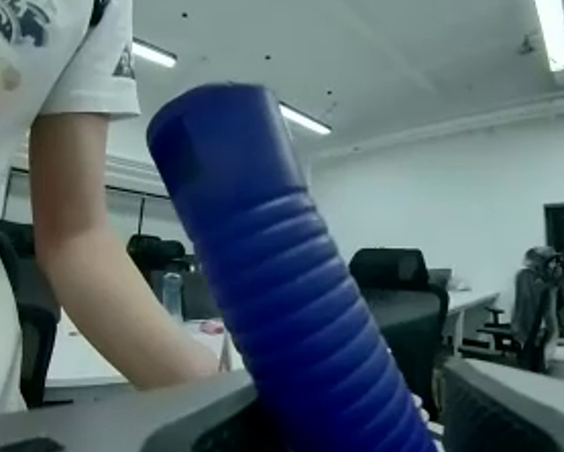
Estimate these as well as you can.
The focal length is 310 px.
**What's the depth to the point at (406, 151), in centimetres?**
Roughly 447.1 cm.

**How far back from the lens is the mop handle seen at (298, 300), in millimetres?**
Around 81 mm.

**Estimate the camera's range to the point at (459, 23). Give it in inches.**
About 97.3 in from the camera.

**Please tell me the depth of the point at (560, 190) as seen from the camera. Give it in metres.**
Around 2.663 m.

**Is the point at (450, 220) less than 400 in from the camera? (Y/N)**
Y

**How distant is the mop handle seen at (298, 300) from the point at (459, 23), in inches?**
They're about 145.0 in apart.

